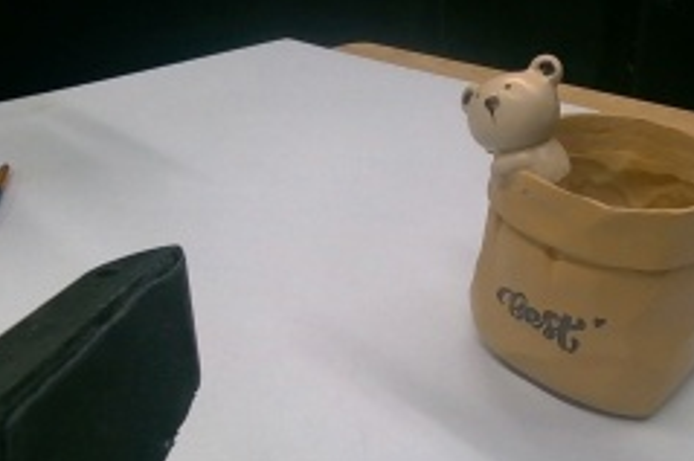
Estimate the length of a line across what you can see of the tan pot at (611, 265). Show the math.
Physical span ≈ 9.5 cm
Edge pixels: (514, 367), (635, 120)
Span in pixels = √((635 − 514)² + (367 − 120)²) = 275 px
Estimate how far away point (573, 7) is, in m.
1.556
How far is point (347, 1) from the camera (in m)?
1.365
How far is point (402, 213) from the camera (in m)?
0.330
